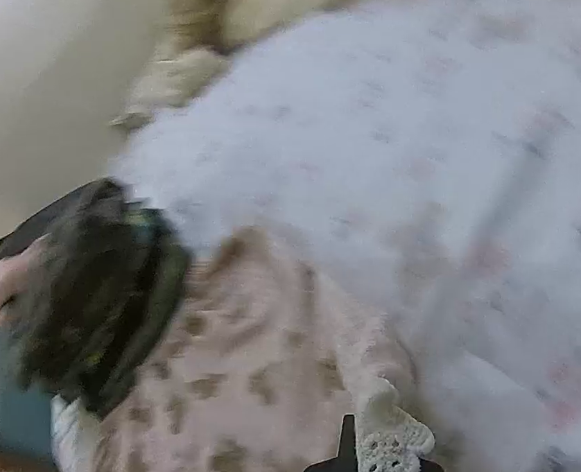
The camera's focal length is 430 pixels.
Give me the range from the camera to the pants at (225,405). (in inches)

13 in

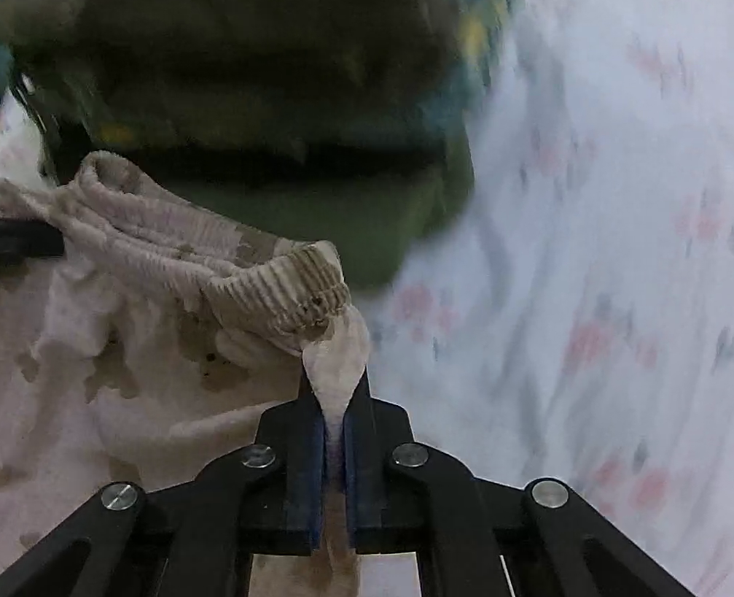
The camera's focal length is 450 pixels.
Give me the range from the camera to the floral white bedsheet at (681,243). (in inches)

7 in

